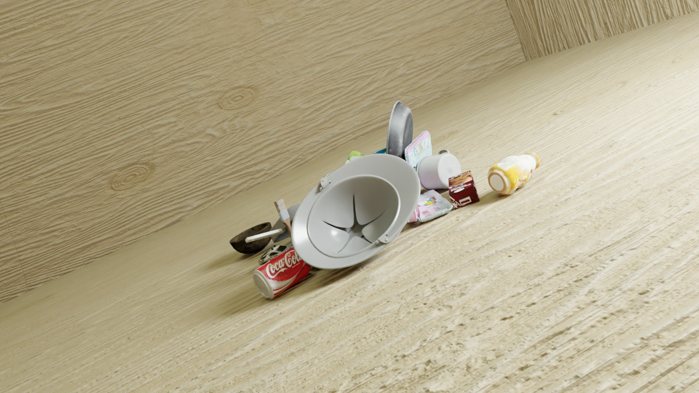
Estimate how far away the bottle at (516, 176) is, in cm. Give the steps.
Edges: (490, 187), (538, 156)
True size ≈ 10.9 cm
Apparent size = sqrt((538 - 490)^2 + (187 - 156)^2) = 57 px
Focal length ≈ 500 px
Distance = focal length * true size / apparent size = 500 * 10.9 / 57 = 95.6 cm
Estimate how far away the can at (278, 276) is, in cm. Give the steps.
Edges: (257, 288), (302, 259)
True size ≈ 10.2 cm
Apparent size = sqrt((302 - 257)^2 + (288 - 259)^2) = 54 px
Distance = focal length * true size / apparent size = 500 * 10.2 / 54 = 94.4 cm
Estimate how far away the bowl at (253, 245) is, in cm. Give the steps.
Edges: (231, 245), (271, 225)
True size ≈ 12.3 cm
Apparent size = sqrt((271 - 231)^2 + (245 - 225)^2) = 45 px
Distance = focal length * true size / apparent size = 500 * 12.3 / 45 = 136.7 cm
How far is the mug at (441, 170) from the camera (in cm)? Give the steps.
Edges: (416, 170), (461, 170)
True size ≈ 10.4 cm
Apparent size = 461 - 416 = 45 px
Distance = focal length * true size / apparent size = 500 * 10.4 / 45 = 115.6 cm
